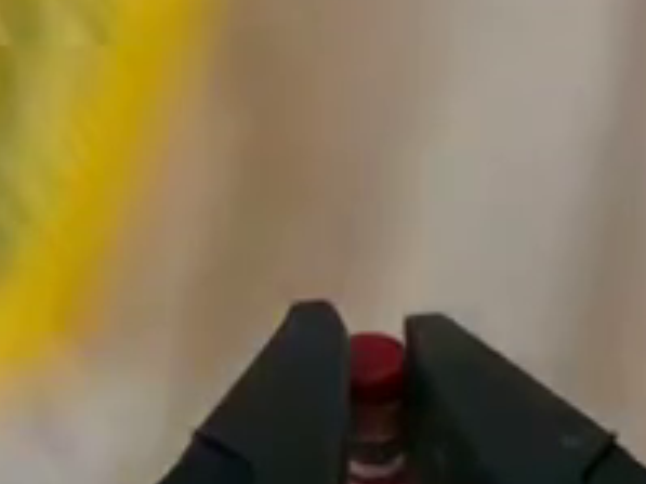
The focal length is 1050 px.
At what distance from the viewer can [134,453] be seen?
29.8cm

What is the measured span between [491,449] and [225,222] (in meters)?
0.218

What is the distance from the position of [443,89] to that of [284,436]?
0.656ft

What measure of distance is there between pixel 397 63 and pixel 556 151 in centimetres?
4.7

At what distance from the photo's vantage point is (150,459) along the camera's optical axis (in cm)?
29.6

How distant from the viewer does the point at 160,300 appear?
11.69 inches

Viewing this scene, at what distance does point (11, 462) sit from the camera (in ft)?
1.032

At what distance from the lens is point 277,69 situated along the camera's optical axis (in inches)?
11.24

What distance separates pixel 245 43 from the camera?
28.9 centimetres

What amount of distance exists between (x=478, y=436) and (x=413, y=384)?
0.013 metres

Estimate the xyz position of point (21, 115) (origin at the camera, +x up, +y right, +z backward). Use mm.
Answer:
(38, -91, -310)

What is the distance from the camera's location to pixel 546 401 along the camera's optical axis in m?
0.085

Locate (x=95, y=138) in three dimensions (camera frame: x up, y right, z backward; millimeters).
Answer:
(25, -54, -248)

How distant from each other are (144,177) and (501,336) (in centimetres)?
10.5

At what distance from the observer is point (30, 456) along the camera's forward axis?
1.024 ft

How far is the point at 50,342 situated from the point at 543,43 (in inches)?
5.85

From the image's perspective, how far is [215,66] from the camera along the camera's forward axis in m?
0.293

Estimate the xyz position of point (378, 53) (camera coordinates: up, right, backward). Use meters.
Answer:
(0.049, 0.014, -0.274)
